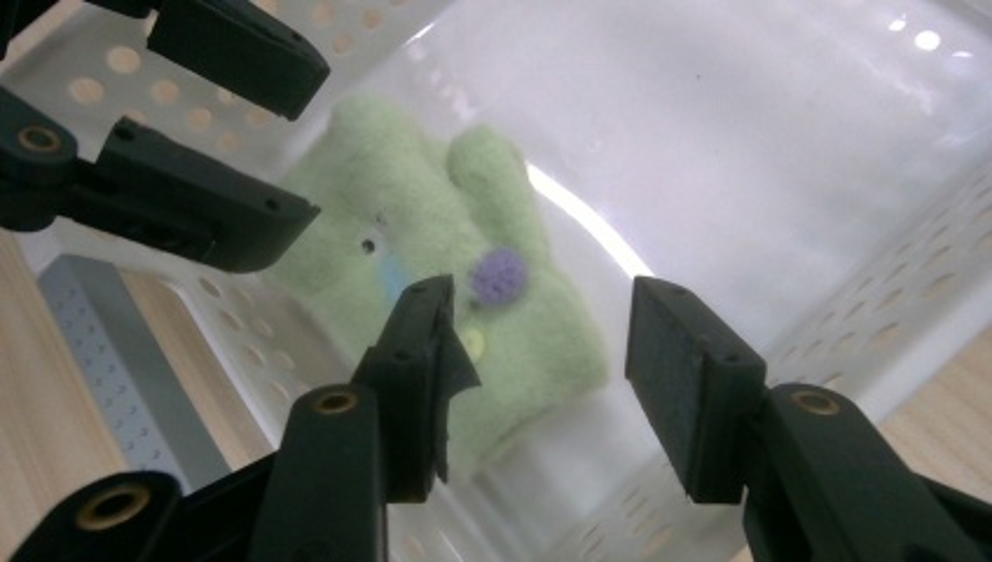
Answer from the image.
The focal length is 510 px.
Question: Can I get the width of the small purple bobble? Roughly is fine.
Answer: About 15 millimeters.

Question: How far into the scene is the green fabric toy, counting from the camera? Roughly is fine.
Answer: About 138 millimeters.

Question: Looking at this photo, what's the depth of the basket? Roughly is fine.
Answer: About 185 millimeters.

